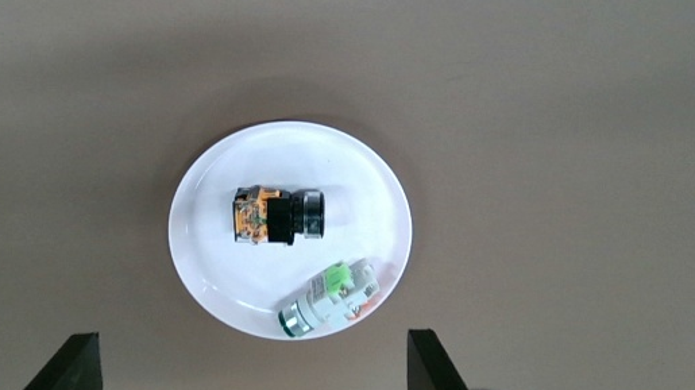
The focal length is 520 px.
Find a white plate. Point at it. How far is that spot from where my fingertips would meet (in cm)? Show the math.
Where the fingertips would meet: pixel (253, 340), depth ≈ 16.4 cm
White plate: pixel (244, 282), depth ≈ 42.7 cm
Ahead = object depth - fingertip depth = 42.7 - 16.4 = 26.3 cm
Right of the fingertips ≈ -2.4 cm
Down from the fingertips ≈ 4.8 cm
Total distance = √(ahead² + right² + down²) = √(26.3² + (-2.4)² + 4.8²) = 26.8 cm
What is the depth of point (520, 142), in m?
0.39
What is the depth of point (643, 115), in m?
0.38
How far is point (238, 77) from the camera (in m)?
0.38
